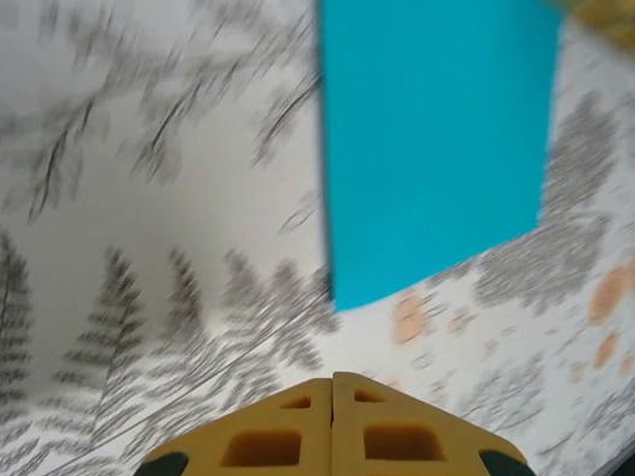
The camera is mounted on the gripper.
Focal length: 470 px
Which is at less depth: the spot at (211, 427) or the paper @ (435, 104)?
The spot at (211, 427) is nearer.
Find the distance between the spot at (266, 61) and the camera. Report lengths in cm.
About 10.0 cm from the camera.
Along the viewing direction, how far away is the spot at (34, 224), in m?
0.085 m or so.
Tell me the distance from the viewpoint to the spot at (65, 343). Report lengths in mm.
The camera is 94 mm from the spot at (65, 343).
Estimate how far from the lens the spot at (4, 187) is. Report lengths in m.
Roughly 0.081 m.
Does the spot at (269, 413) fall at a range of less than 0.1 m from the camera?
yes
